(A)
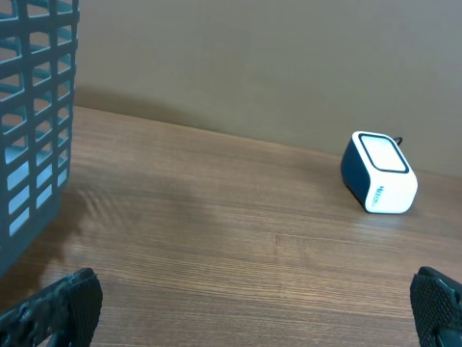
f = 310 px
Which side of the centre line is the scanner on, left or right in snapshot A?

right

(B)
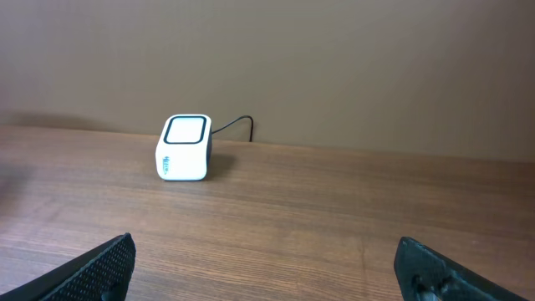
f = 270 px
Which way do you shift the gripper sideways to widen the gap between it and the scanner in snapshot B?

right

